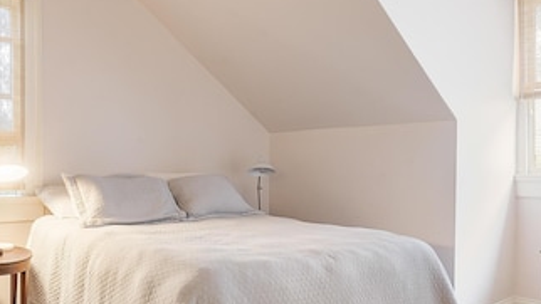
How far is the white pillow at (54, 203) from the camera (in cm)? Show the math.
Edge pixels: (37, 189), (77, 217)
Real span: about 30.1 cm
Apparent span = sqrt((77 - 37)^2 + (217 - 189)^2) = 49 px
Focal length: about 500 px
Depth = focal length * real span / apparent span = 500 * 30.1 / 49 = 307.1 cm
